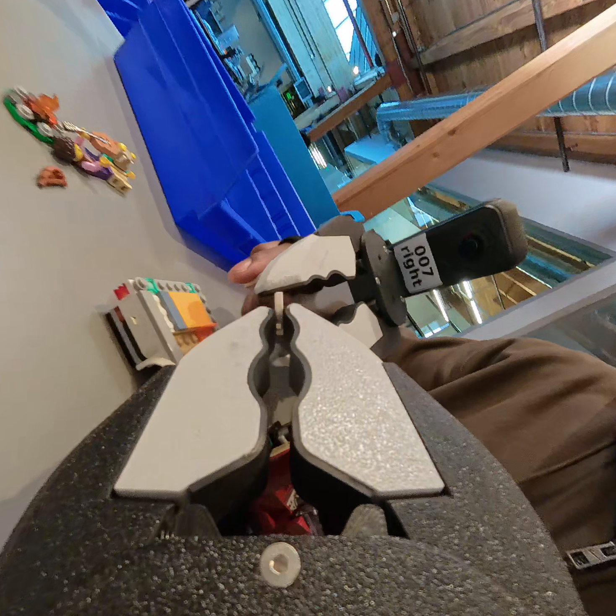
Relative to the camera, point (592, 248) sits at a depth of 2.5 meters.
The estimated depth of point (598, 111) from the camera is 2.2 meters.
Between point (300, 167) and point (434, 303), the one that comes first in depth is point (300, 167).
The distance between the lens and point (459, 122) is 1.7 meters.
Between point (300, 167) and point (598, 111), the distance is 2.3 meters.
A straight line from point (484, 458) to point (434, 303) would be 4.4 meters long.
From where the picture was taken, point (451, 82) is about 5.0 meters away.
